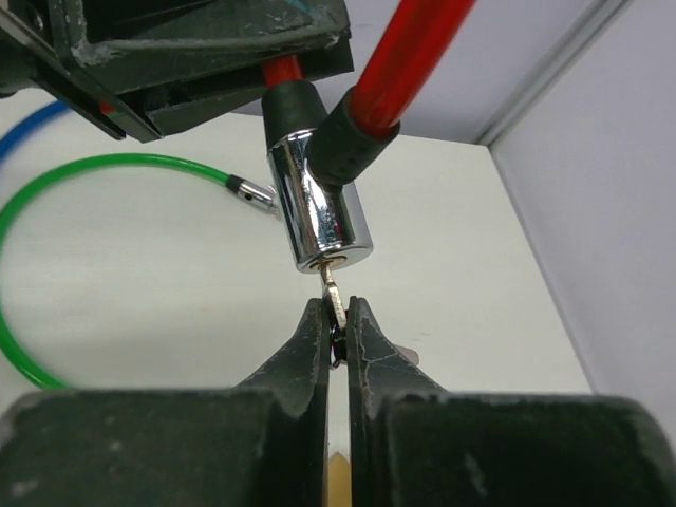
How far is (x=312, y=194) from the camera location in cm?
13.6

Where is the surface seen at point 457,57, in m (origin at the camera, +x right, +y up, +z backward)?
(0.173, 0.282, -0.653)

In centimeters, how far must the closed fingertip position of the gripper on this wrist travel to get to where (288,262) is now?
38.9

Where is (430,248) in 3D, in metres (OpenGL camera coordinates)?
(0.128, 0.007, -0.627)

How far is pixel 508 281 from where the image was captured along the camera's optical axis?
2.146 ft

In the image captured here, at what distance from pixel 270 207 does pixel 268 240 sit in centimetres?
4.2

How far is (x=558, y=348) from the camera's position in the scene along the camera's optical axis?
627 millimetres

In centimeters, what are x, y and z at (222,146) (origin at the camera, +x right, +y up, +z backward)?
(-14.6, 13.6, -58.2)

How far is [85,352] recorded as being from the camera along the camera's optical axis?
0.411m

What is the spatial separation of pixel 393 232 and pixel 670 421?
16.33 inches

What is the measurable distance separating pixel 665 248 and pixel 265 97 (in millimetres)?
589

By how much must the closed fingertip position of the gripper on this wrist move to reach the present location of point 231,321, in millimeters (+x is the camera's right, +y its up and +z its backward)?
(-110, -53, -324)

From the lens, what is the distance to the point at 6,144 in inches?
18.43

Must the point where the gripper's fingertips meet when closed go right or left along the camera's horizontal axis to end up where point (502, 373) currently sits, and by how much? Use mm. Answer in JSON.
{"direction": "right", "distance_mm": 206}

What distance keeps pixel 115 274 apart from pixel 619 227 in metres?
0.622

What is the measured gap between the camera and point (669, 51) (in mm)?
547

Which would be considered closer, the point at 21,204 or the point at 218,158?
the point at 21,204

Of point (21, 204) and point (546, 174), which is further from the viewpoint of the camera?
point (546, 174)

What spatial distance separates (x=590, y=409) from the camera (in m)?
0.033

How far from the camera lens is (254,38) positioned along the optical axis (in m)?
0.142

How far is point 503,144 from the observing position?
0.794 m

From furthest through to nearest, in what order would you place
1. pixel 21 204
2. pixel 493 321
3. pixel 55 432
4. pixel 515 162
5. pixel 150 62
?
pixel 515 162 → pixel 493 321 → pixel 21 204 → pixel 150 62 → pixel 55 432

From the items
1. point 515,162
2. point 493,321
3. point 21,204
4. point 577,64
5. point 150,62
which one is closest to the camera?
point 150,62

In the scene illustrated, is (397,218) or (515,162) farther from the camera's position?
(515,162)

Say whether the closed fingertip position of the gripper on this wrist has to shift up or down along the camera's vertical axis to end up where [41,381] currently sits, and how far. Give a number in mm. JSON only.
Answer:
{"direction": "down", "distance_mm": 90}

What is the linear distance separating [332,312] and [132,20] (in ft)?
0.357

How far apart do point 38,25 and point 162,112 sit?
0.146 feet
